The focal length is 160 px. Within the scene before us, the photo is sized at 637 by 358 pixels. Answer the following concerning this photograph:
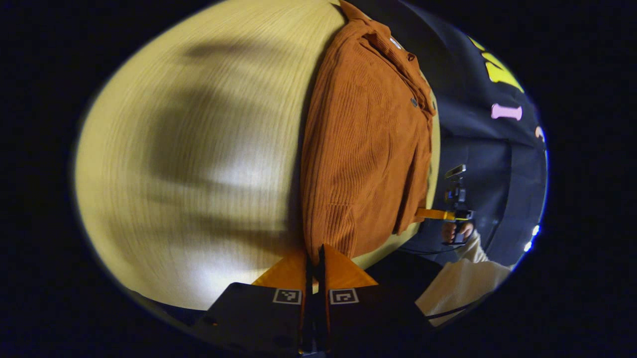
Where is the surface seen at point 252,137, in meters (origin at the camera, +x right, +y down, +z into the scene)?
(-0.048, -0.038, 0.107)

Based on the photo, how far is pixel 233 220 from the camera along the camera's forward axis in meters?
0.109

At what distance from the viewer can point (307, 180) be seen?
0.429ft

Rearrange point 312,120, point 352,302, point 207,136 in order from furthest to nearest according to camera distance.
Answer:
point 312,120, point 207,136, point 352,302

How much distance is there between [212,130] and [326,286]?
137 mm

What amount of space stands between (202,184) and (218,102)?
0.066 m

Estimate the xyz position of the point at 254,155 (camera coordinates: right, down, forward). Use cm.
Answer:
(-4.8, -2.4, 11.1)

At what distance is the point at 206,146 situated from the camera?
8.6cm

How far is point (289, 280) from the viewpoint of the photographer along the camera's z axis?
0.283 ft

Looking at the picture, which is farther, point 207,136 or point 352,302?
point 207,136

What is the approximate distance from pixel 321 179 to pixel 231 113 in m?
0.093

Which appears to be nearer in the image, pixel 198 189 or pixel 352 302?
pixel 352 302

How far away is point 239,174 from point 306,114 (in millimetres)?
83

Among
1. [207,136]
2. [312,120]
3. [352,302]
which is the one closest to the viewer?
[352,302]

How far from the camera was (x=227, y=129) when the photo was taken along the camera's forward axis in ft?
0.303

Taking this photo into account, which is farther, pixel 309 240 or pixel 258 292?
pixel 309 240

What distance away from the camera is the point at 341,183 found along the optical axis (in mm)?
155

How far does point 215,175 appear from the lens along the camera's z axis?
3.72 inches

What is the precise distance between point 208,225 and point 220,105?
0.100 m

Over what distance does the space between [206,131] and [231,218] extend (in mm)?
75

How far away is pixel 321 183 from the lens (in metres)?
0.132

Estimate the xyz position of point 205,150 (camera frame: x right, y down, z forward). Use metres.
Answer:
(-0.076, -0.025, 0.086)

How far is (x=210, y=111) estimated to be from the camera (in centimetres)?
8.0
